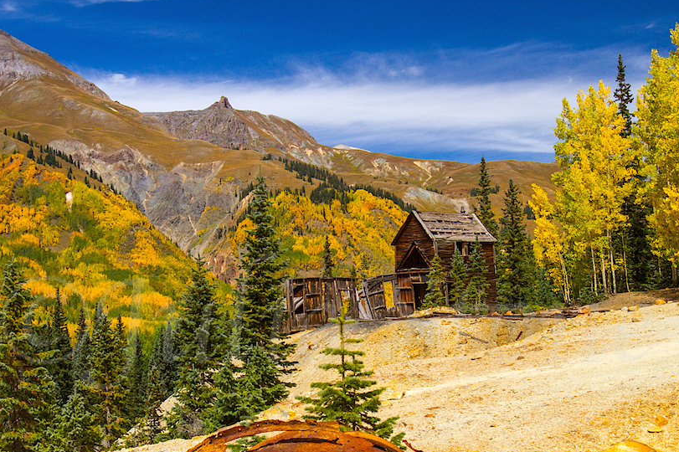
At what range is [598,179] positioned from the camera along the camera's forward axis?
33023 millimetres

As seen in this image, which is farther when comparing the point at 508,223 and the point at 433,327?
the point at 508,223

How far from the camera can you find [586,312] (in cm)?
2246

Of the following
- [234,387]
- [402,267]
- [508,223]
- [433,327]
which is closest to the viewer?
[234,387]

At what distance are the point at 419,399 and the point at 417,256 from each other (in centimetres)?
3097

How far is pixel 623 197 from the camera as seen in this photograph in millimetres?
33241

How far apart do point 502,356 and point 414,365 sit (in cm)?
258

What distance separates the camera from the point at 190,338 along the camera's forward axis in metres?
29.4

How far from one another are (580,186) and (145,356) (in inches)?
2165

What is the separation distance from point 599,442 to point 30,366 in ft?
74.5

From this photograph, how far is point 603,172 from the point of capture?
33592 mm

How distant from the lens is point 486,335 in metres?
22.7

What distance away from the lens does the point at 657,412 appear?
8.54 metres

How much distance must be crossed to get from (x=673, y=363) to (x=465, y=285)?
28.7 metres

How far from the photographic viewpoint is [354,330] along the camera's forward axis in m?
26.9

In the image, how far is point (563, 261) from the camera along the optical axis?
124ft

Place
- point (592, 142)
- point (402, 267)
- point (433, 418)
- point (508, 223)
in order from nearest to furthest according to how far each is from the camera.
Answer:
point (433, 418)
point (592, 142)
point (402, 267)
point (508, 223)

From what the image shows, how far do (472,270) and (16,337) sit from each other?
1117 inches

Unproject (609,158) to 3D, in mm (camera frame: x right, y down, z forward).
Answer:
(14011, -3321, 33276)

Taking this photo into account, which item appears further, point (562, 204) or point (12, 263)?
point (562, 204)

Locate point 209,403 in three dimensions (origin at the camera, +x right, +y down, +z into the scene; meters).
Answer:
(-5.22, 7.17, 23.91)

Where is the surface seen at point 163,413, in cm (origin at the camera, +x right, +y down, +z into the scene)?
(-959, 1024, 3232)

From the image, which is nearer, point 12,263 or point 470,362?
point 470,362
